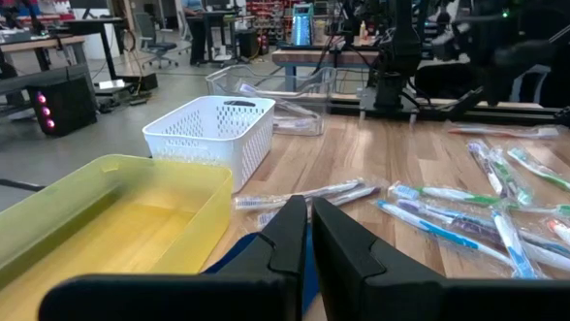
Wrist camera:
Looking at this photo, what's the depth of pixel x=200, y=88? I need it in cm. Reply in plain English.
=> The camera is separated from pixel x=200, y=88 by 511.2 cm.
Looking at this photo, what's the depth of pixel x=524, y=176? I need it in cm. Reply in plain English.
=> The camera is separated from pixel x=524, y=176 by 48.5 cm.
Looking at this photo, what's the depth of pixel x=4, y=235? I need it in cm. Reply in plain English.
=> The camera is separated from pixel x=4, y=235 by 29.3 cm.
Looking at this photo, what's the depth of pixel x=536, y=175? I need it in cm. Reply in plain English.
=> The camera is separated from pixel x=536, y=175 by 48.7 cm.
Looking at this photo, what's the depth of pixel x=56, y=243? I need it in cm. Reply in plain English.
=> The camera is separated from pixel x=56, y=243 by 34.1 cm.
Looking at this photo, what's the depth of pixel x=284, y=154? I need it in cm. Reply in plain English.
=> The camera is separated from pixel x=284, y=154 by 57.4 cm.
